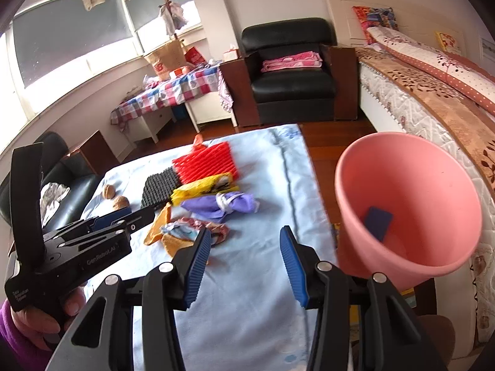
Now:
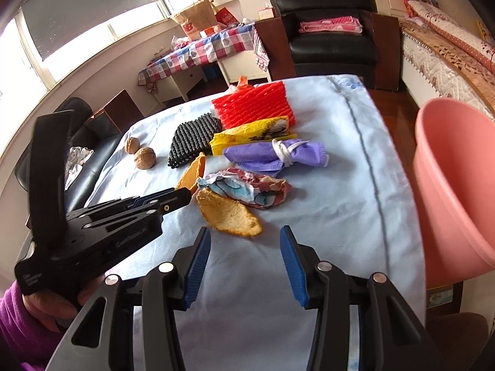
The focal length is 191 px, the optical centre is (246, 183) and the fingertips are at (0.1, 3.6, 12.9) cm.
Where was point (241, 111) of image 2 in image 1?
[195, 169]
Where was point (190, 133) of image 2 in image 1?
[157, 185]
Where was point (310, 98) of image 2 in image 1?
[252, 152]
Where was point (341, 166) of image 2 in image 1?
[271, 209]
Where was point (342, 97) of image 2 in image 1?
[279, 149]
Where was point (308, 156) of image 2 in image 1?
[242, 205]
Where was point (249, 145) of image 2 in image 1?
[199, 199]
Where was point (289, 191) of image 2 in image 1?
[228, 233]
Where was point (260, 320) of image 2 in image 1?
[213, 325]
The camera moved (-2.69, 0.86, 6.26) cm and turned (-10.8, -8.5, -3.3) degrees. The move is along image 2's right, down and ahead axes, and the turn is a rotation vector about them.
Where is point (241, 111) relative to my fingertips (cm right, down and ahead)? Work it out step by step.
In image 1: (195, 169)
Lens distortion: too large to triangulate
Depth by eye ≈ 22.1 cm
Right of the camera ≈ -0.6 cm
Down from the camera ≈ -8.8 cm
From the fingertips = (right, down, depth) - fingertips = (-0.6, -8.8, 22.1) - (0.1, 3.6, 12.9) = (-0.7, -12.4, 9.2) cm
Would closing now pinch that exact spot? no
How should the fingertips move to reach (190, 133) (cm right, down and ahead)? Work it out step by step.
In image 1: (157, 185)
Lens distortion: too large to triangulate
Depth by eye ≈ 26.3 cm
Right of the camera ≈ -8.2 cm
Down from the camera ≈ -7.4 cm
From the fingertips = (right, down, depth) - fingertips = (-8.2, -7.4, 26.3) - (0.1, 3.6, 12.9) = (-8.3, -11.0, 13.4) cm
Would closing now pinch that exact spot? no
